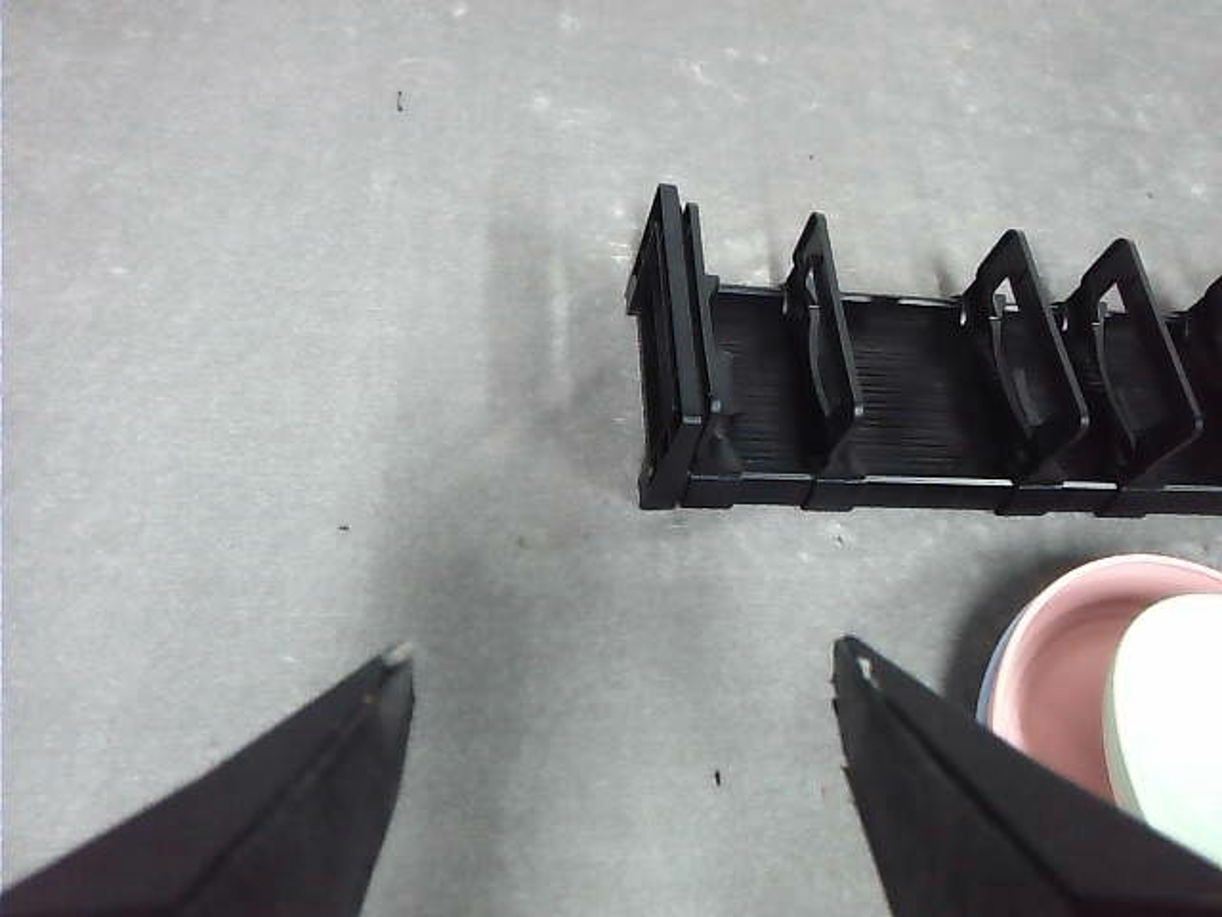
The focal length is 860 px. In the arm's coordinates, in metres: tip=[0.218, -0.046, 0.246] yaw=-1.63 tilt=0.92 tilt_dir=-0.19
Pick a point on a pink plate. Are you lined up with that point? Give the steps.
Pink plate: pixel (1089, 660)
Where the gripper would land, going straight down: (526, 870)
Error right in the picture ≈ 0.237 m
Error up in the picture ≈ 0.085 m
Picture right, in the arm's axes = (cos(yaw), sin(yaw)) = (cos(-1.63), sin(-1.63)) = (-0.059, -0.998)
Picture up, in the arm's axes = (-sin(yaw), cos(yaw)) = (0.998, -0.059)
Move = error right × picture right + error up × picture up = 0.237 × (-0.059, -0.998) + 0.085 × (0.998, -0.059) = (0.071, -0.242) m
New position = tip + move = (0.218, -0.046) + (0.071, -0.242) = (0.289, -0.288) m
Length of the move = √(0.071² + (-0.242)²) = 0.252 m
Lined up (within 0.02 m)? 0.252 ≥ 0.02, so no
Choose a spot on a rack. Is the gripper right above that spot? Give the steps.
Rack: pixel (919, 390)
Where the gripper would land, going straight down: (526, 870)
Error right in the picture ≈ 0.183 m
Error up in the picture ≈ 0.220 m
Picture right, in the arm's axes = (cos(yaw), sin(yaw)) = (cos(-1.63), sin(-1.63)) = (-0.059, -0.998)
Picture up, in the arm's axes = (-sin(yaw), cos(yaw)) = (0.998, -0.059)
Move = error right × picture right + error up × picture up = 0.183 × (-0.059, -0.998) + 0.220 × (0.998, -0.059) = (0.209, -0.196) m
New position = tip + move = (0.218, -0.046) + (0.209, -0.196) = (0.427, -0.242) m
Length of the move = √(0.209² + (-0.196)²) = 0.287 m
Lined up (within 0.02 m)? 0.287 ≥ 0.02, so no
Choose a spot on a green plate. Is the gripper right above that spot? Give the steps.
Green plate: pixel (1177, 728)
Where the gripper would land, going straight down: (526, 870)
Error right in the picture ≈ 0.237 m
Error up in the picture ≈ 0.046 m
Picture right, in the arm's axes = (cos(yaw), sin(yaw)) = (cos(-1.63), sin(-1.63)) = (-0.059, -0.998)
Picture up, in the arm's axes = (-sin(yaw), cos(yaw)) = (0.998, -0.059)
Move = error right × picture right + error up × picture up = 0.237 × (-0.059, -0.998) + 0.046 × (0.998, -0.059) = (0.032, -0.239) m
New position = tip + move = (0.218, -0.046) + (0.032, -0.239) = (0.250, -0.285) m
Length of the move = √(0.032² + (-0.239)²) = 0.241 m
Lined up (within 0.02 m)? 0.241 ≥ 0.02, so no
